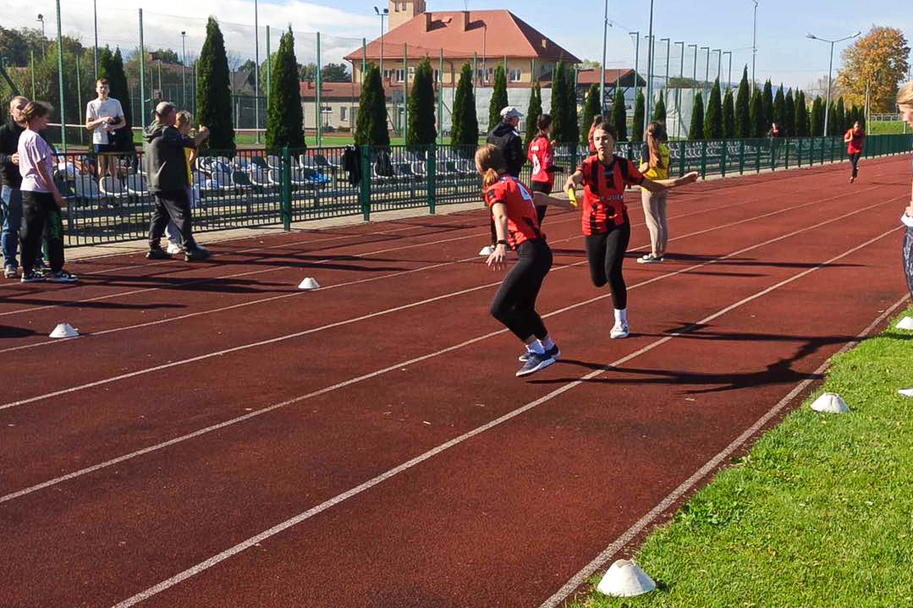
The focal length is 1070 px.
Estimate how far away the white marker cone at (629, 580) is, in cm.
411.7
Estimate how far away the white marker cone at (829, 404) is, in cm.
667.6
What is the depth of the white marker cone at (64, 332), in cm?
928.9
